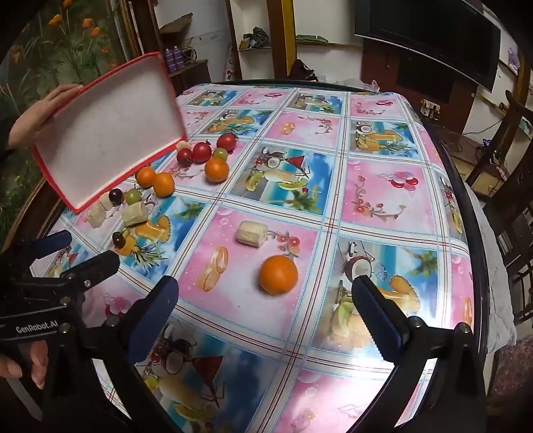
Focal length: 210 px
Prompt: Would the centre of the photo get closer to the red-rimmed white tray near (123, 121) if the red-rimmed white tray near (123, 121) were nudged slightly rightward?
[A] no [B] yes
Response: B

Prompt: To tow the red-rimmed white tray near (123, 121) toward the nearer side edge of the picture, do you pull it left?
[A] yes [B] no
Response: A

